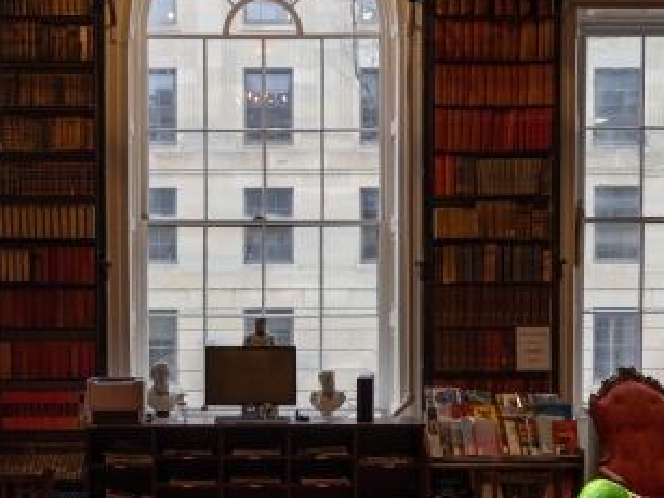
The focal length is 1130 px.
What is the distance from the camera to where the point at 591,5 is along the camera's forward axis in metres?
7.88

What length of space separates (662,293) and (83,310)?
13.8 feet

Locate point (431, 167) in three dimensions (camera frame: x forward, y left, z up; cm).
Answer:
(772, -67, 56)

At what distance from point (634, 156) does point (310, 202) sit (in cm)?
239

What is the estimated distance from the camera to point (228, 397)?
7.22m

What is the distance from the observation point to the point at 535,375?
25.6 feet

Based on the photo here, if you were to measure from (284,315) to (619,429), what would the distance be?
2.47 metres

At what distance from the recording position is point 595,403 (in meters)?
7.60

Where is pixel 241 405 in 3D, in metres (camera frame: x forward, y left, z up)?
(7.47, 0.61, -1.04)

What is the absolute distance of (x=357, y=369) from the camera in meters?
8.31

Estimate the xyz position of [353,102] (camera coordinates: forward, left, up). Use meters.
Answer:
(8.26, -0.15, 1.07)

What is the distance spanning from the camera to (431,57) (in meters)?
7.69

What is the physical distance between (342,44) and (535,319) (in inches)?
94.9

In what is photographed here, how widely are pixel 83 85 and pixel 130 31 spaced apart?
58 centimetres

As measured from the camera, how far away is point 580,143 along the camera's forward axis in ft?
26.7

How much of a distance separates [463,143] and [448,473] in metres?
2.21

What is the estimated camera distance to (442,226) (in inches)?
305

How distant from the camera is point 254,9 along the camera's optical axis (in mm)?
8207
